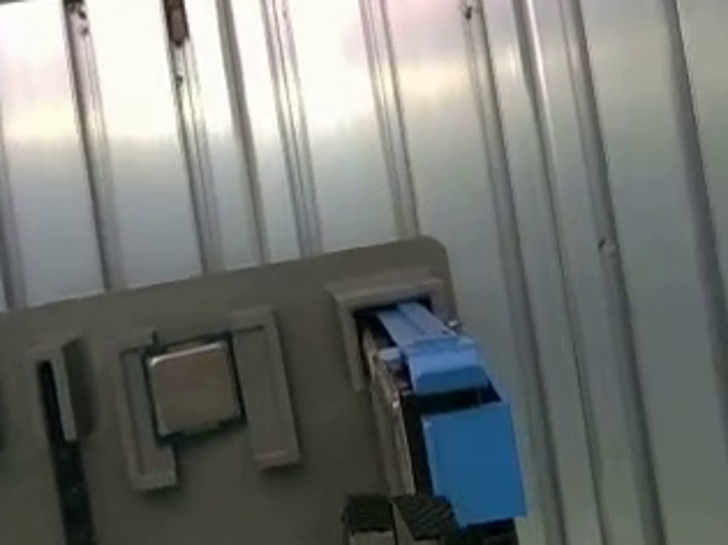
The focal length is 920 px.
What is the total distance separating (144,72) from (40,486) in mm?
167

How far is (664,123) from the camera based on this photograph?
1.232 feet

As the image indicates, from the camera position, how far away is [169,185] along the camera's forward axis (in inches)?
14.32

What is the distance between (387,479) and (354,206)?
10.7 cm

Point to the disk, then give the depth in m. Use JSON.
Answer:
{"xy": [458, 444], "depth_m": 0.215}

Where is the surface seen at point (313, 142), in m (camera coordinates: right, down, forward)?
(-0.021, -0.053, 0.366)

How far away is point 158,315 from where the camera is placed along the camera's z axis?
1.173ft

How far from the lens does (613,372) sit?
1.248ft

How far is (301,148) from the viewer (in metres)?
0.367

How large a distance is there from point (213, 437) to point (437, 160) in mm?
141

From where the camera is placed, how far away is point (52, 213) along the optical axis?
0.362 meters

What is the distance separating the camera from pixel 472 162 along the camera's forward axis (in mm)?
371

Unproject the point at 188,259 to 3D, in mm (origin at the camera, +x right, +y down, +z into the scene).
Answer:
(-70, -5, 365)

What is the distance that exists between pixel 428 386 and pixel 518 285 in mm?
170

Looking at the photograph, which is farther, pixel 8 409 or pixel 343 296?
pixel 8 409

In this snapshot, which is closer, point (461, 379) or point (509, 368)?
point (461, 379)

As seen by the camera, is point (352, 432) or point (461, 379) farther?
point (352, 432)

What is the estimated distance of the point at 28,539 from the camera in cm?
36.1
